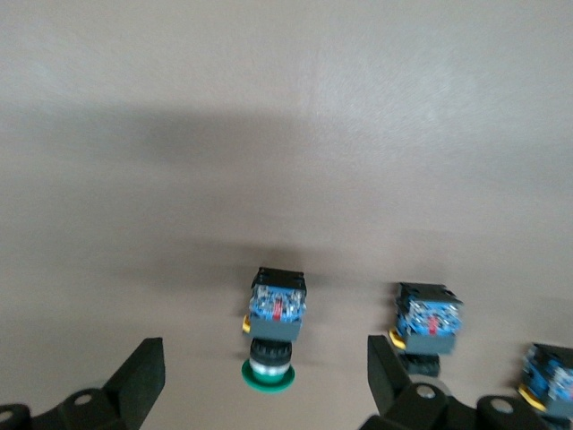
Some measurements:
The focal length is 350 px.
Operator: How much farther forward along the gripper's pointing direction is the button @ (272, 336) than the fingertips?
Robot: approximately 5.1cm
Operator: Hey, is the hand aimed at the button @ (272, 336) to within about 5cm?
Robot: yes
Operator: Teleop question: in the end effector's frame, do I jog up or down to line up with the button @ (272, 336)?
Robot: down
